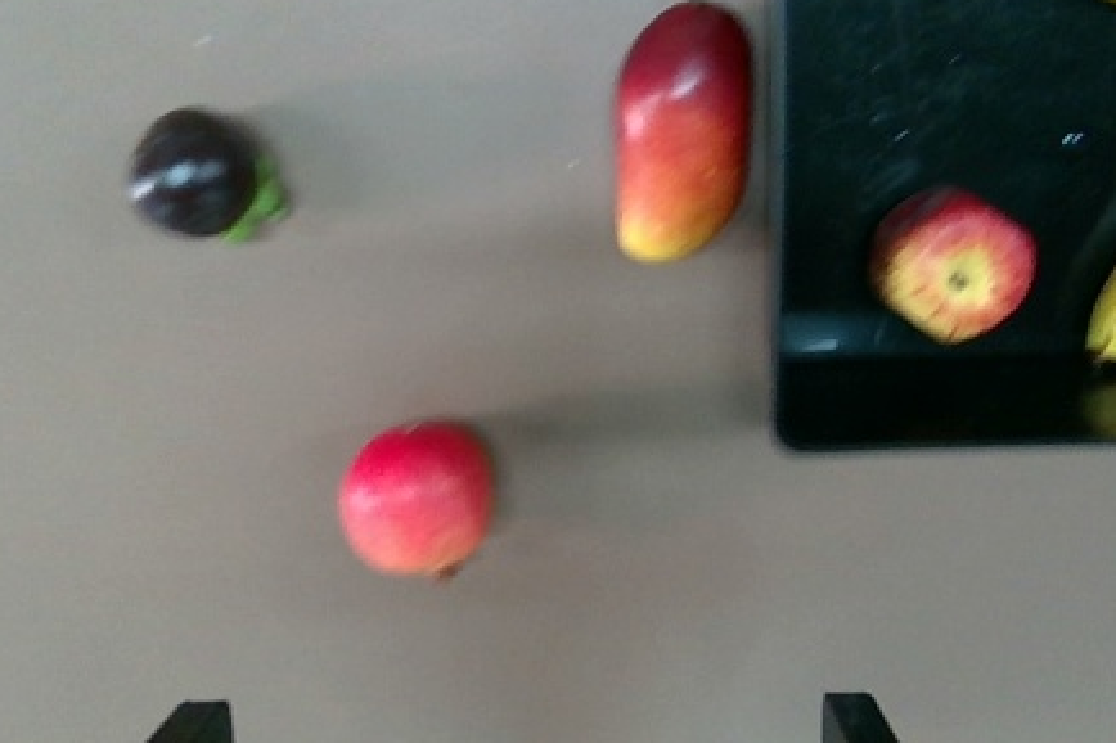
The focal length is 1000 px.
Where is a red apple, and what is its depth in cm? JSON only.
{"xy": [952, 260], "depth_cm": 45.3}
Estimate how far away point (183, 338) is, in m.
0.542
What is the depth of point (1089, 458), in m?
0.548
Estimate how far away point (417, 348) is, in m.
0.538
